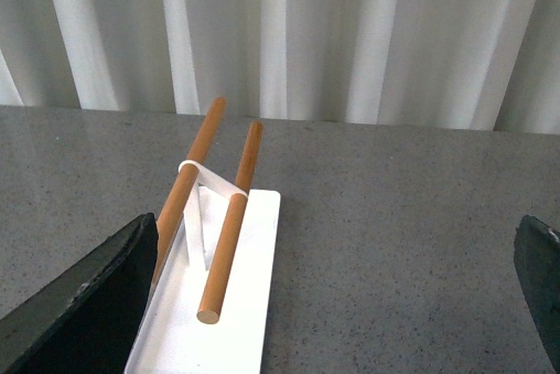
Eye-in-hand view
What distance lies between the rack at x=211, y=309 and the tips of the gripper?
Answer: roughly 20 centimetres
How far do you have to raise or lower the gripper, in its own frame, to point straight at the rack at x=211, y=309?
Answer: down: 16 centimetres
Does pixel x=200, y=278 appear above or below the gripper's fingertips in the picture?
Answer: below
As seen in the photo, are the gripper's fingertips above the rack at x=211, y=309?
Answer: yes
